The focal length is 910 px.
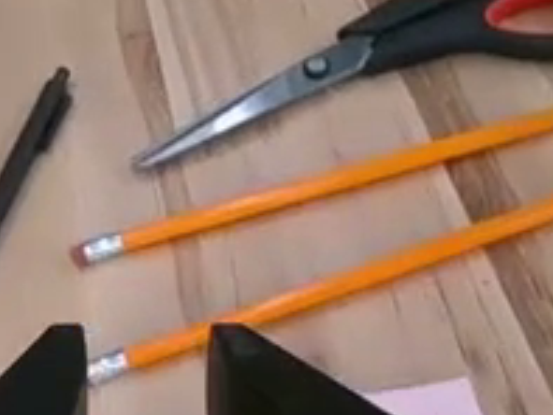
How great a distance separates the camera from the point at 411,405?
0.28 m

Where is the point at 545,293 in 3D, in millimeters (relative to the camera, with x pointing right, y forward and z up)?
(78, 298, -26)

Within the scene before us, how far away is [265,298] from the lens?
30.9 cm

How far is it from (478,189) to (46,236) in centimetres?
15.6

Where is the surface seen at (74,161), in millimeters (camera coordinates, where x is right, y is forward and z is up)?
(-83, 366, 19)

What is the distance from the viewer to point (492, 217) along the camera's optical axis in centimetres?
31.7

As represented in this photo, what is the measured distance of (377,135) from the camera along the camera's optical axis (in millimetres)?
346

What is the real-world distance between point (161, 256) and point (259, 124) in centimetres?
6.7

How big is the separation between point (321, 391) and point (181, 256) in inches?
9.57

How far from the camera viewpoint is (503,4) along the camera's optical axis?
36.2 centimetres

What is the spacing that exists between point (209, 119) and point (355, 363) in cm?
11.6

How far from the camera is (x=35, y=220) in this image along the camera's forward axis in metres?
0.35

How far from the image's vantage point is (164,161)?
0.36 meters

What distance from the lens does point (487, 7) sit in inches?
14.24

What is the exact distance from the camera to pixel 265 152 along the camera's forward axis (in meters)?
0.35

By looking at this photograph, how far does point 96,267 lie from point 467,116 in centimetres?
14.2

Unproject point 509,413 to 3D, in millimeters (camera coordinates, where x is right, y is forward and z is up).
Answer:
(63, 276, -58)
